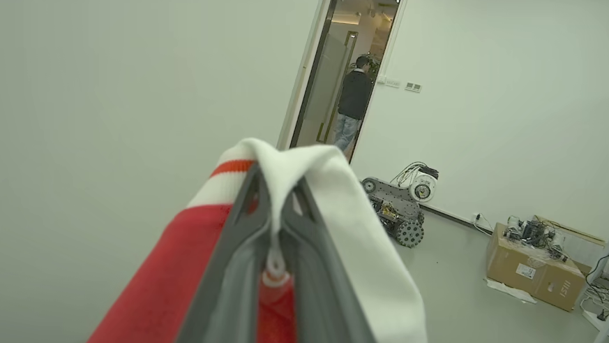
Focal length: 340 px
Can you tell how far the doorway located at (327,79) is from the camera?
Answer: The doorway located at (327,79) sits 4.33 m from the camera.
Can you tell how far the spot at (501,151) is from the camera?
Answer: The spot at (501,151) sits 3.51 m from the camera.
Can you tell how far the spot at (482,153) is from the camera?
Answer: The spot at (482,153) sits 3.58 m from the camera.
